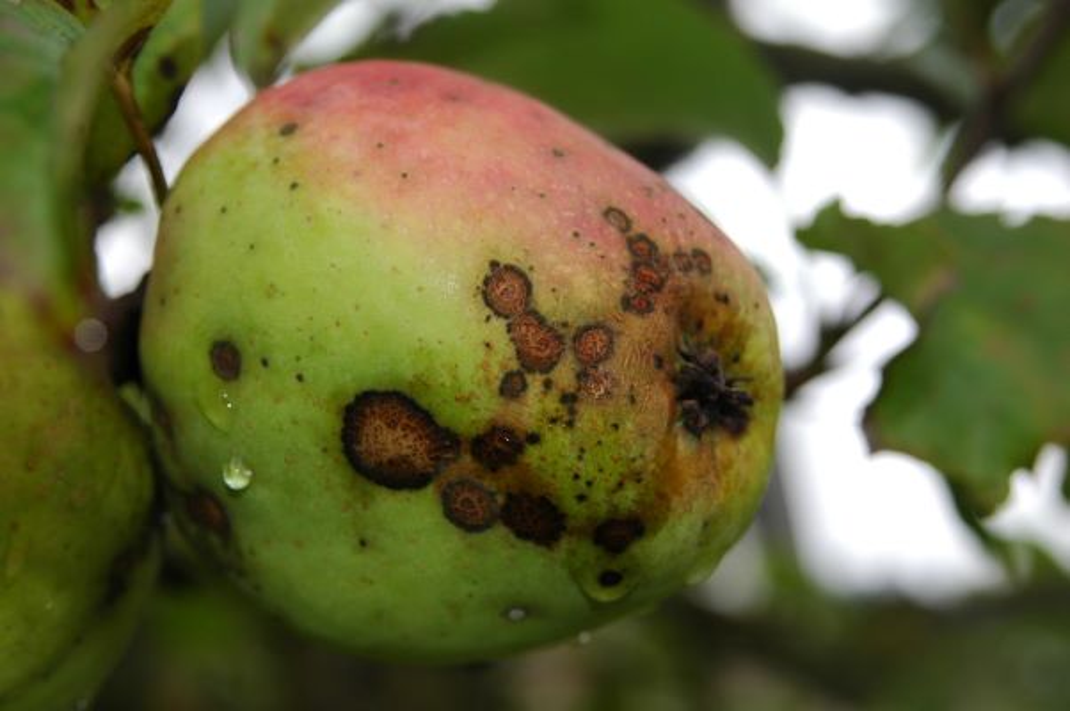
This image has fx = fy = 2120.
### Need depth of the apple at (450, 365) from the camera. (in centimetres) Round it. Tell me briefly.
Around 22 centimetres.

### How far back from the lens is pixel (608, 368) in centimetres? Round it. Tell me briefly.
22 centimetres, roughly.

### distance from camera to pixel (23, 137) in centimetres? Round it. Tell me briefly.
19 centimetres, roughly.

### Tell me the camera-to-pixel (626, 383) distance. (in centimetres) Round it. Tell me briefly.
22 centimetres or so.

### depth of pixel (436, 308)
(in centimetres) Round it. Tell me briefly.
Estimated at 21 centimetres.

